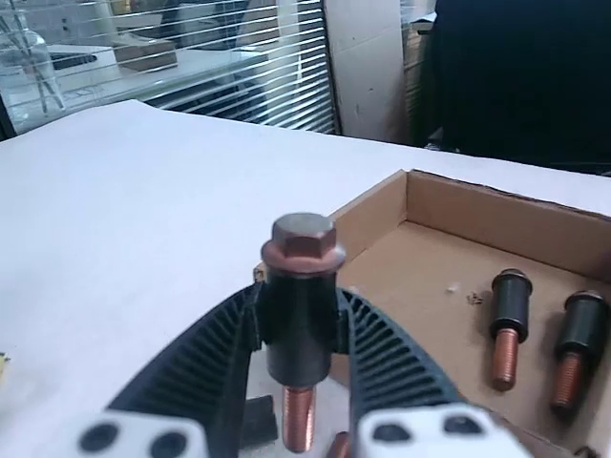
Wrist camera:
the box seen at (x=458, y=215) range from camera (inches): 11.6
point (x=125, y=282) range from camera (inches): 11.3
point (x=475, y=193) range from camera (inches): 11.1
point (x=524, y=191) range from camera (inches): 14.3
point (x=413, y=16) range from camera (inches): 47.6
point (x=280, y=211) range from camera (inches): 14.1
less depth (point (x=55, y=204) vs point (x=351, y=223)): point (x=351, y=223)
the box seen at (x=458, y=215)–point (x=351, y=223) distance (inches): 3.1
